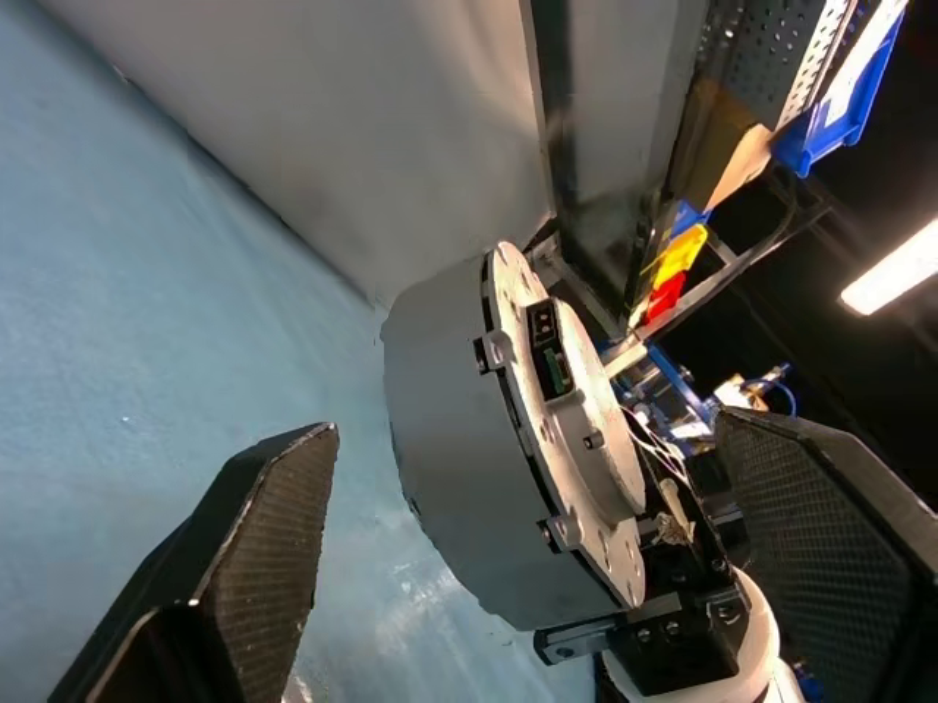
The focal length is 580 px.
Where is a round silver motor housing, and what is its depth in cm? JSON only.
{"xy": [522, 484], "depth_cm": 10.1}
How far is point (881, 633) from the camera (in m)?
0.063
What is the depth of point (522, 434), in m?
0.099
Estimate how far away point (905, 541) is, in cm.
6.1
